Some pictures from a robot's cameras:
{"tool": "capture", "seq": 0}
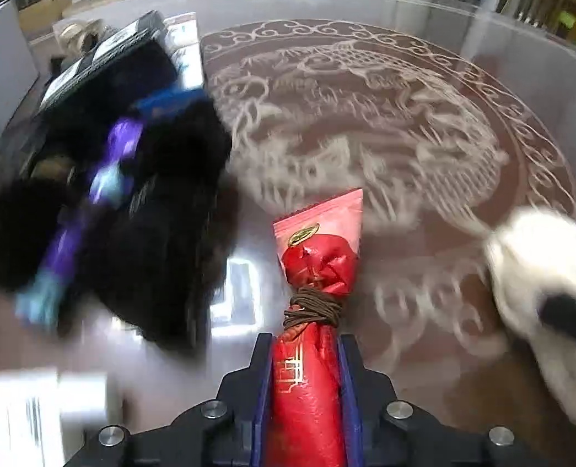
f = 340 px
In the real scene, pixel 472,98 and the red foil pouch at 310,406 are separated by 9.7 inches, point to point.
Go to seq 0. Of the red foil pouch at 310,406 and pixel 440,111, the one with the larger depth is pixel 440,111.
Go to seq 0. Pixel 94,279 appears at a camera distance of 3.8 inches.
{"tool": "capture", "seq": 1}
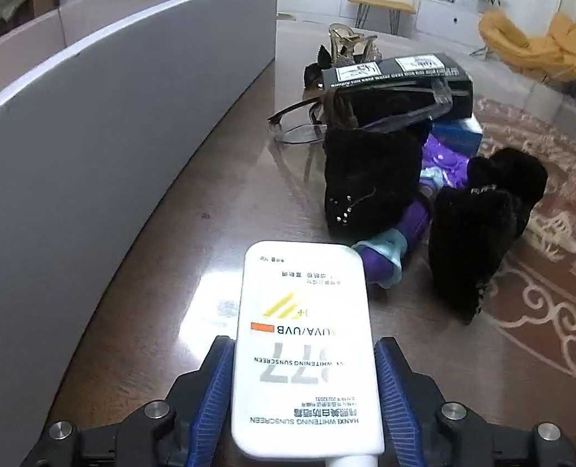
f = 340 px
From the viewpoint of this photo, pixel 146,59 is 4.9 inches away.
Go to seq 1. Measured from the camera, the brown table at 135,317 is 5.0 inches away.
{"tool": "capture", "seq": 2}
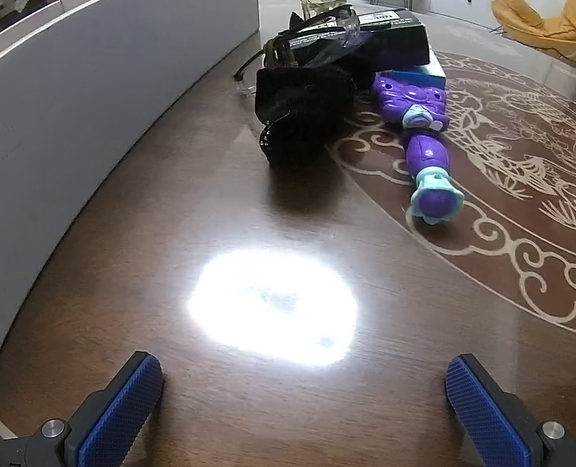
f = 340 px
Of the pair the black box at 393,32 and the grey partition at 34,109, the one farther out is the black box.
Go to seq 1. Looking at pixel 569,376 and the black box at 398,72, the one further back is the black box at 398,72.
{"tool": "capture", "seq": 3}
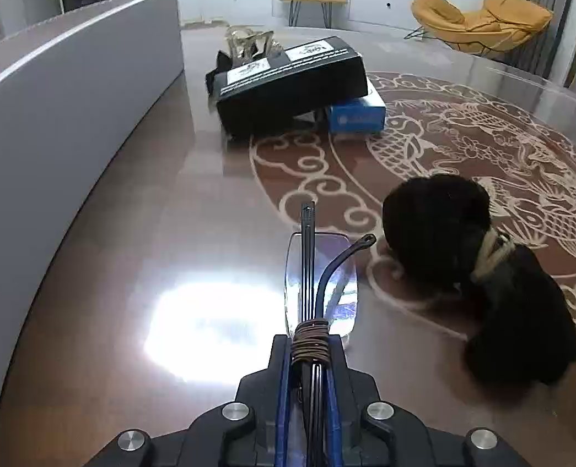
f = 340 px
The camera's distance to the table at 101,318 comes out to 5.0 inches.
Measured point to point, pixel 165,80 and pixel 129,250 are 7.8 inches apart.
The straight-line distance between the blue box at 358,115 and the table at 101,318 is 7.6 inches.
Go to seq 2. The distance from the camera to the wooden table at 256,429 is 3.6 inches.
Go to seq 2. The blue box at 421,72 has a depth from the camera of 7.9 inches.
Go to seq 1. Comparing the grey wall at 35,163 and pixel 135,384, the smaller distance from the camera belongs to the grey wall at 35,163.
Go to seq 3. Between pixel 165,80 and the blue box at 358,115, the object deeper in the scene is pixel 165,80.
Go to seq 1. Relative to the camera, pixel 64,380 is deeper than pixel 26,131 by 1.1 inches.
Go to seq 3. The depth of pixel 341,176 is 7.5 inches.
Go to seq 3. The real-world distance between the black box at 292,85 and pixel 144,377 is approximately 7.1 inches.
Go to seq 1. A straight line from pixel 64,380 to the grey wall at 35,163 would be 3.3 inches long.
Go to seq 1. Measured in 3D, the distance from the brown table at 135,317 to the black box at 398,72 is 8.2 inches.
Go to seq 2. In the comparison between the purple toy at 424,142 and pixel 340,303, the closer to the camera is pixel 340,303.
